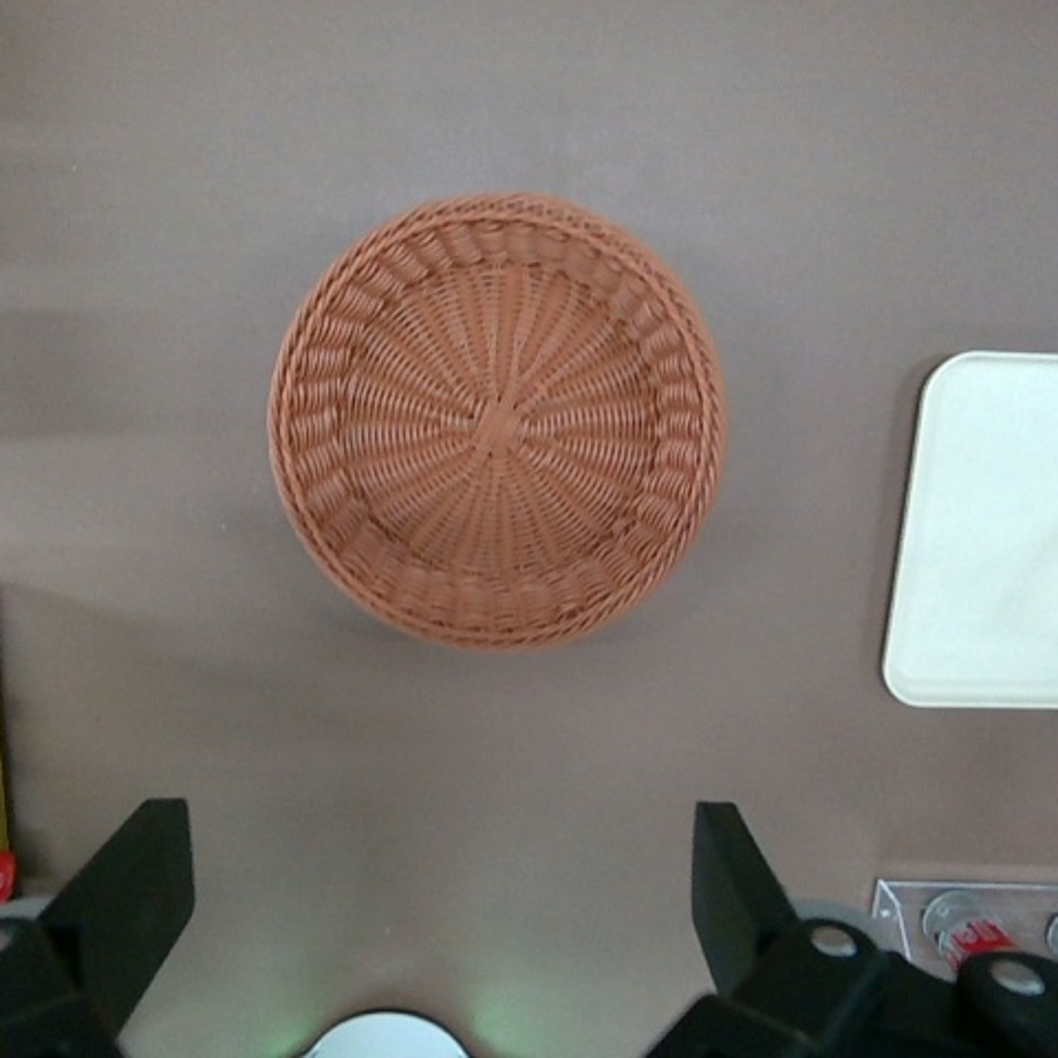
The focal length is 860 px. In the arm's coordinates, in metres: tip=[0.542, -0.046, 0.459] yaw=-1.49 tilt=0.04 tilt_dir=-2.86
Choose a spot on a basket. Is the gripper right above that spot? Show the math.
Basket: at (494, 408)
Where the gripper would land: (486, 484)
Offset right in the picture ≈ 0.007 m
Offset up in the picture ≈ 0.053 m
Picture right, in the arm's axes = (cos(yaw), sin(yaw)) = (cos(-1.49), sin(-1.49)) = (0.081, -0.997)
Picture up, in the arm's axes = (-sin(yaw), cos(yaw)) = (0.997, 0.081)
Move = offset right × picture right + offset up × picture up = 0.007 × (0.081, -0.997) + 0.053 × (0.997, 0.081) = (0.053, -0.003) m
Goal = tip + move = (0.542, -0.046) + (0.053, -0.003) = (0.595, -0.049) m
Distance to move = √(0.053² + (-0.003)²) = 0.053 m
Lined up (within 0.02 m)? 0.053 ≥ 0.02, so no
